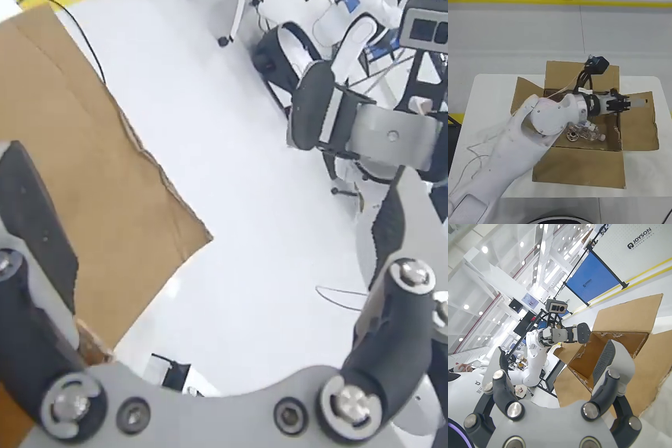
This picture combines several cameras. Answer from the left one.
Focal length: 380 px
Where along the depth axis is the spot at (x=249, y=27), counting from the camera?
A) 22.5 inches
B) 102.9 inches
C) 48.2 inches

B) 102.9 inches

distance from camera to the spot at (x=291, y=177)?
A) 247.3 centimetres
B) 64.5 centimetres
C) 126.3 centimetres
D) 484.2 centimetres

A) 247.3 centimetres

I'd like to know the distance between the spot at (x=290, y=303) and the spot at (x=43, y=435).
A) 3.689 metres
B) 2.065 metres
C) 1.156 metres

B) 2.065 metres

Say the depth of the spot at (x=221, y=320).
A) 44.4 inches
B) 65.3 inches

B) 65.3 inches

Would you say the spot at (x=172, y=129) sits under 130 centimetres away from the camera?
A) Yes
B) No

B) No

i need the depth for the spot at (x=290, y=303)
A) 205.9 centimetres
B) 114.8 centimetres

A) 205.9 centimetres

